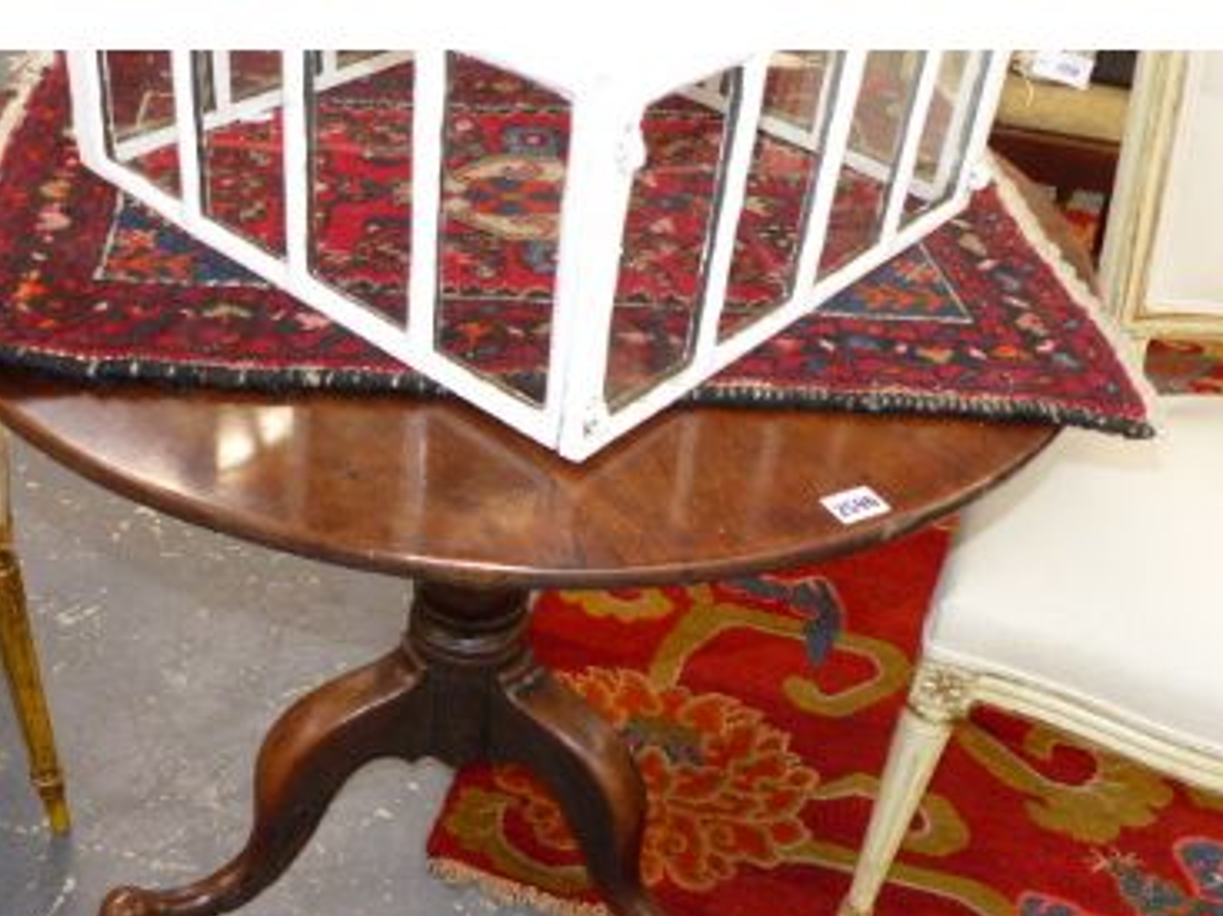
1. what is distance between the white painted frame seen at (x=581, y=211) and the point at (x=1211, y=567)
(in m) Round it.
0.8
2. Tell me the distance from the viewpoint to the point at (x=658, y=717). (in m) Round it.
2.7
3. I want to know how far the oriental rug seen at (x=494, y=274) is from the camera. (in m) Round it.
1.8
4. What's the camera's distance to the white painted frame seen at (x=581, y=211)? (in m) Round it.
1.6
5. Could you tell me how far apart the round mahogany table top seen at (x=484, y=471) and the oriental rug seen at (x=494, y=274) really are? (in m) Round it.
0.2
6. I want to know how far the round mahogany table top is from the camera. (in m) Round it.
1.7
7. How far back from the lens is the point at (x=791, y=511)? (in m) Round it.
1.7
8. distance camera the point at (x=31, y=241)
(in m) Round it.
1.9
